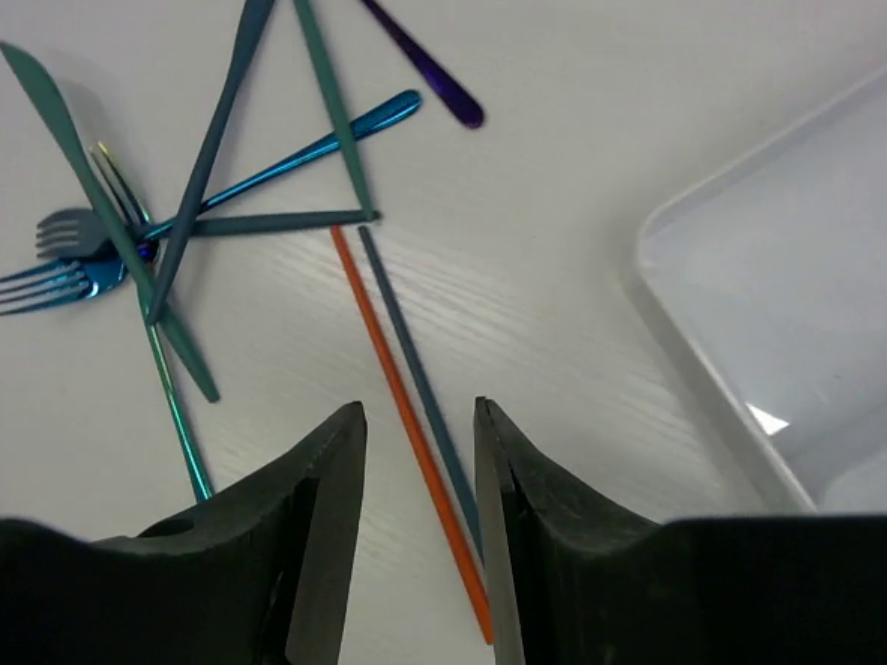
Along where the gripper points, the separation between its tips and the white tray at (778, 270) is eighty-seven millimetres.
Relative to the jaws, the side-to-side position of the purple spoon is seventeen millimetres to the right.
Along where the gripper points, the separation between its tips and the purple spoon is one hundred sixty-seven millimetres.
